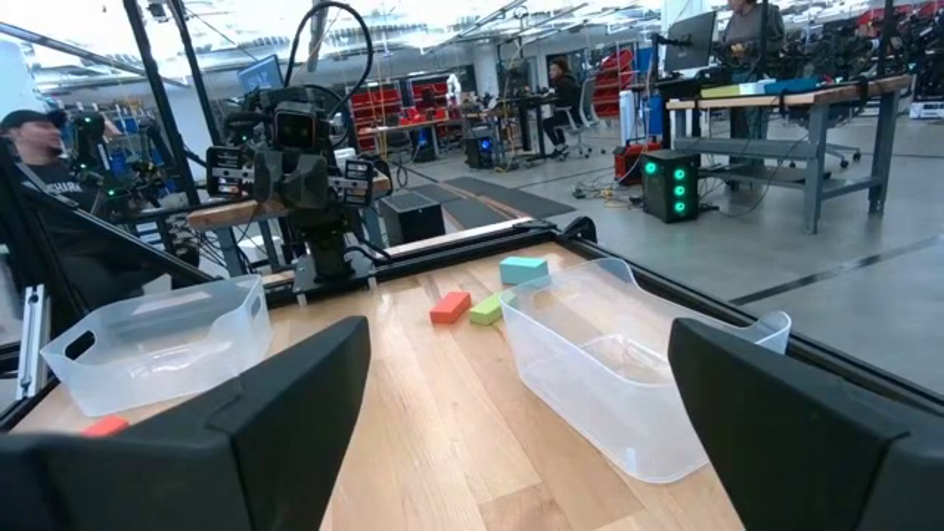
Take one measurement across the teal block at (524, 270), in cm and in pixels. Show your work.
Physical size ≈ 6.6 cm
Opposite edges: (500, 270), (547, 270)
Size in pixels = 547 − 500 = 47 px
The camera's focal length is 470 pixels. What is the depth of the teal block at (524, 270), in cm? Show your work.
Depth = focal length × physical size ÷ size in pixels = 470 × 6.6 ÷ 47 = 66.0 cm
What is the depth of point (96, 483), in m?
0.041
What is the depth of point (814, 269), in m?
2.450
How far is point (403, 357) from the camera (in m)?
0.505
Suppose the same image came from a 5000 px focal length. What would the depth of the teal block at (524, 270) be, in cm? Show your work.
Depth = focal length × physical size ÷ size in pixels = 5000 × 6.6 ÷ 47 = 702.1 cm
